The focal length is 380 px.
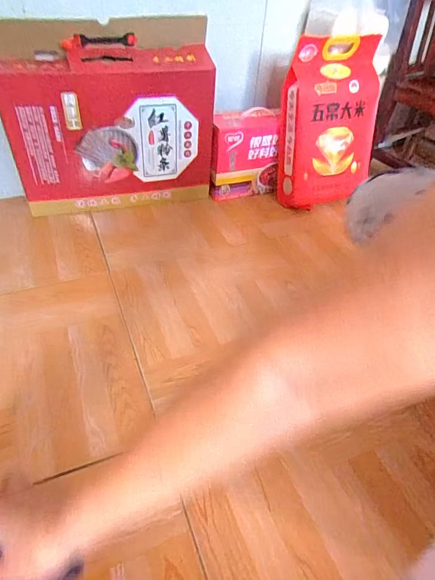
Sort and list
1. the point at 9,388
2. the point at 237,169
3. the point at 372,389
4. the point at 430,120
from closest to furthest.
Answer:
the point at 372,389
the point at 9,388
the point at 237,169
the point at 430,120

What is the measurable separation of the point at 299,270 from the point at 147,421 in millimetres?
462

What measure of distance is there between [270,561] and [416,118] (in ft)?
3.954

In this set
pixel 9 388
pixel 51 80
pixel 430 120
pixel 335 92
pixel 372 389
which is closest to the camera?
pixel 372 389

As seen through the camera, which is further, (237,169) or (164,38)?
(237,169)

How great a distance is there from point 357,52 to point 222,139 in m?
0.377

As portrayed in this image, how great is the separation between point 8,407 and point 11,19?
74.3 centimetres

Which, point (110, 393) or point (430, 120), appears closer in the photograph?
point (110, 393)

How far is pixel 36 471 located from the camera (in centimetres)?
53.6

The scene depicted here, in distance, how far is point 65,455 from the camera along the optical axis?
55.4cm

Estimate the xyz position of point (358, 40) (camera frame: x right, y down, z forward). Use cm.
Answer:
(33.3, -58.9, 89.7)

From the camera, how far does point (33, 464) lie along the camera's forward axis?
0.541 metres

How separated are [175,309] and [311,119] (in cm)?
58.1

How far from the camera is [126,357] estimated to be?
67.3 centimetres

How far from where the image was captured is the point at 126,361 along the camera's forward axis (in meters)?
0.668

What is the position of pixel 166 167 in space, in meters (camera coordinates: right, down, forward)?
(-0.128, -0.307, 0.959)

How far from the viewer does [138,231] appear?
93.4cm

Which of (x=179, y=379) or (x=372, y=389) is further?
(x=179, y=379)

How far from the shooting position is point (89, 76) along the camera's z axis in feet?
2.531

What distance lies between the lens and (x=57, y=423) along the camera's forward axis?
0.581m

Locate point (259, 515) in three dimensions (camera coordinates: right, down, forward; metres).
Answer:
(0.055, 0.295, 0.510)

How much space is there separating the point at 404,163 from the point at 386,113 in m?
0.213

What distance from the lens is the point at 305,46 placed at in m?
0.849
